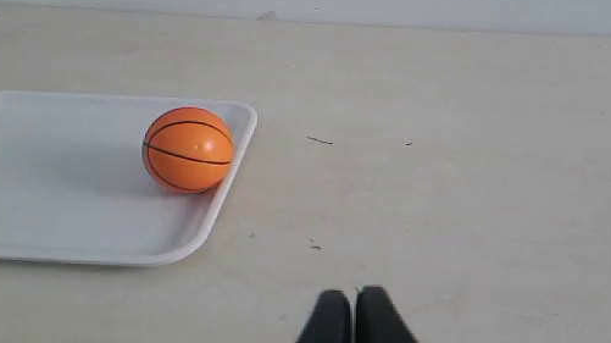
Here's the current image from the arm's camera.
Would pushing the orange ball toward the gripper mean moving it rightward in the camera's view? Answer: yes
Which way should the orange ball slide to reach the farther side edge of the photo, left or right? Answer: right
